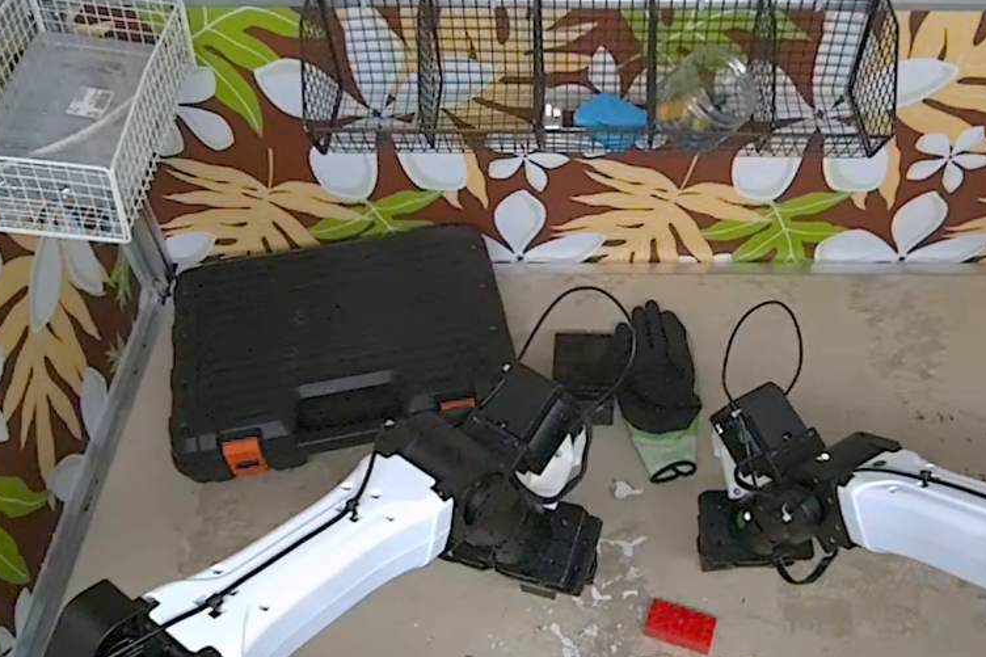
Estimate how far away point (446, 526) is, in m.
0.588
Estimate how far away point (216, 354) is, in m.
1.057
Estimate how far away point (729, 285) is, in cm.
123.9
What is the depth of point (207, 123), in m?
1.097
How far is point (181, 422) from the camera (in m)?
0.992
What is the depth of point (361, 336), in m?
1.075
